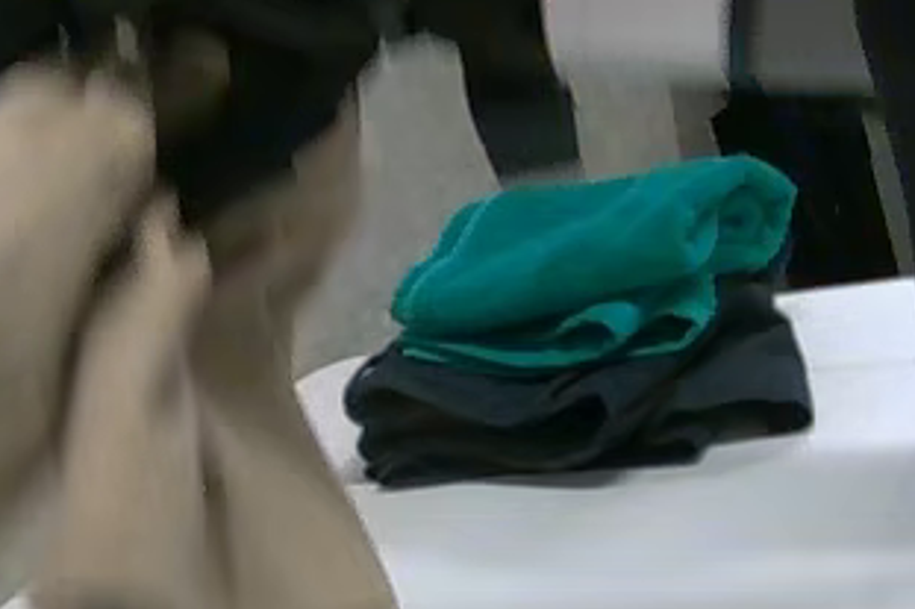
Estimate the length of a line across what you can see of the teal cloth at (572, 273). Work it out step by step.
True size ≈ 22.6 cm
Endpoints: (396, 301), (783, 240)
Size in the image = sqrt((783 - 396)^2 + (301 - 240)^2) = 392 px
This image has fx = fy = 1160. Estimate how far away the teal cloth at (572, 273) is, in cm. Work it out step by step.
Distance from the camera = focal length * true size / size in the image = 1160 * 22.6 / 392 = 66.9 cm
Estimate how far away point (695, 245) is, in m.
0.603
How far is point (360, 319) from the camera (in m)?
1.090
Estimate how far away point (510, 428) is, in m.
0.632
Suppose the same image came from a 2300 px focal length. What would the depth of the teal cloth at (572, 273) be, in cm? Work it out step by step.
Distance from the camera = focal length * true size / size in the image = 2300 * 22.6 / 392 = 132.6 cm
